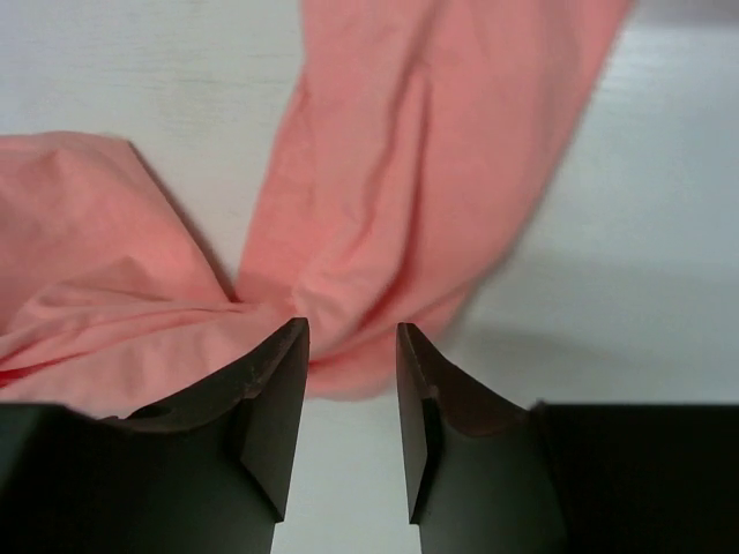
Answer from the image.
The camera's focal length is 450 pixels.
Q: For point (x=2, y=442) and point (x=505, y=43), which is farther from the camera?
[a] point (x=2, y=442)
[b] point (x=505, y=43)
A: b
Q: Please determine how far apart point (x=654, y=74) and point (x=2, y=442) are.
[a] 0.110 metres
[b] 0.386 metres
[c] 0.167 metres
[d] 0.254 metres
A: d
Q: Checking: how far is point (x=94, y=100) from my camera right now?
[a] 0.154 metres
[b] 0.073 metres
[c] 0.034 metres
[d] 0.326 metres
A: d
